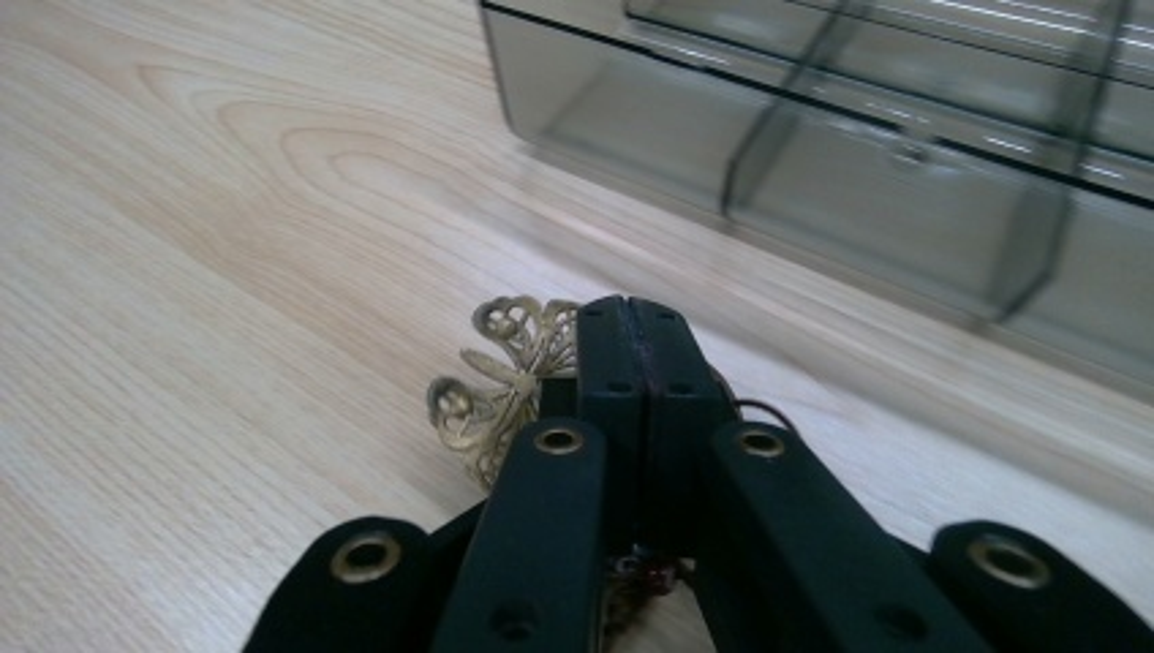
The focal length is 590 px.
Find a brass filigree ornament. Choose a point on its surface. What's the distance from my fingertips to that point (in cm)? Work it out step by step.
Where the fingertips would meet: pixel (622, 360), depth ≈ 11.2 cm
Brass filigree ornament: pixel (477, 414), depth ≈ 10.3 cm
Forward = object depth - fingertip depth = 10.3 - 11.2 = -0.9 cm
Right of the fingertips ≈ -2.6 cm
Down from the fingertips ≈ 0.9 cm
Distance = sqrt(forward^2 + right^2 + down^2) = sqrt((-0.9)^2 + (-2.6)^2 + 0.9^2) = 2.9 cm
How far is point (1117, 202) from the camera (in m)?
0.085
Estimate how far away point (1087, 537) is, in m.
0.103
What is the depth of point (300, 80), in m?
0.193
